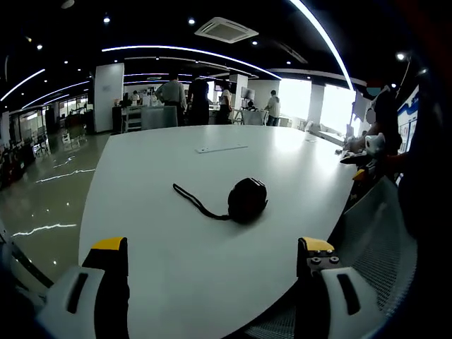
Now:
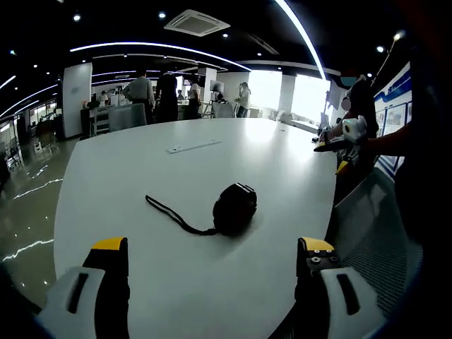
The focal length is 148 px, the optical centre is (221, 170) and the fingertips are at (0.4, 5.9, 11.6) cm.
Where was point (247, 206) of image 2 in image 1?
[258, 198]
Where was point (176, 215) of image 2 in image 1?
[198, 201]
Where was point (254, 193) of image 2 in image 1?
[264, 187]
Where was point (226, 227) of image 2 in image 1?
[238, 215]
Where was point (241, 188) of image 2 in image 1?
[253, 181]
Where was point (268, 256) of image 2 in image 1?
[272, 244]
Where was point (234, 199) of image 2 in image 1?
[247, 190]
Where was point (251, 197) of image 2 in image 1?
[261, 190]
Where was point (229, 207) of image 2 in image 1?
[242, 197]
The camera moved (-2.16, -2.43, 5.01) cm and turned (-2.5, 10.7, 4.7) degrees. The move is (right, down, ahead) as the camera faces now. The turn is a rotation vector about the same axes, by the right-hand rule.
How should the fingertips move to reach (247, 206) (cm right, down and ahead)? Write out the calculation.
Match in image 1: (258, 198)
Lens distortion: small
Corrected for the turn = (258, 198) rotated by (2.5, -10.7, -4.7) degrees = (231, 189)
Shift in y = 189 − 206 = -17 px
Pixels from centre = 189 − 170 = 19 px
Depth = (focal length × move down − pixels from centre × move ahead) ÷ shift = (148 × (-2.43) − 19 × 5.01) ÷ (-17) = (-359.64 − 95.19) ÷ (-17) = -454.83 ÷ (-17) = 26.8 cm
Right of the camera ≈ 4.9 cm
Down from the camera ≈ 6.8 cm
Offset = (right, down, depth) − fingertips = (4.9, 6.8, 26.8) − (0.4, 5.9, 11.6) = (4.5, 0.9, 15.2) cm
Would the fingertips close on that exact spot? no
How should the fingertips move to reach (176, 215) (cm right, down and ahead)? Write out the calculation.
Match in image 1: (198, 201)
Lens distortion: too large to triangulate
Depth by eye ≈ 28.7 cm
Right of the camera ≈ -9.1 cm
Down from the camera ≈ 9.4 cm
Offset = (right, down, depth) − fingertips = (-9.1, 9.4, 28.7) − (0.4, 5.9, 11.6) = (-9.5, 3.5, 17.1) cm
Would the fingertips close on that exact spot? no
